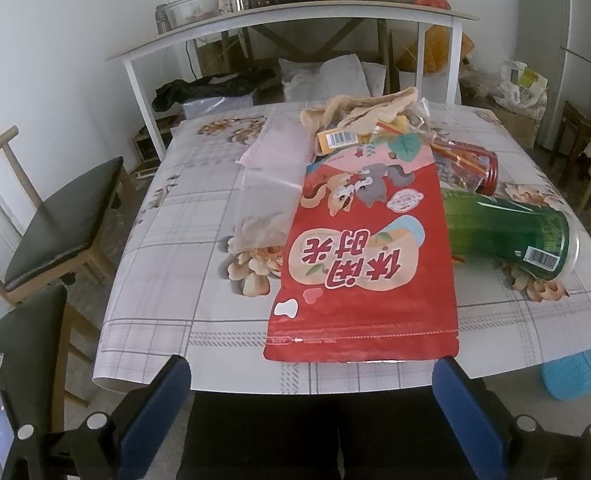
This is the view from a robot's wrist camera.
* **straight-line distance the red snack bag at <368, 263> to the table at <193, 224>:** 223 millimetres
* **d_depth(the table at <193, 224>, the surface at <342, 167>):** 62 millimetres
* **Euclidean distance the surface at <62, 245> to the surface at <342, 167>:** 583 millimetres
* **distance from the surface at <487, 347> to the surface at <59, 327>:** 552 millimetres
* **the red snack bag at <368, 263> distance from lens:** 206 millimetres
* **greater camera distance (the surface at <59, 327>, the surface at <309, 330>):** The surface at <59, 327>
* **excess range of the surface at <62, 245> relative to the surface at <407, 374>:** 300 millimetres
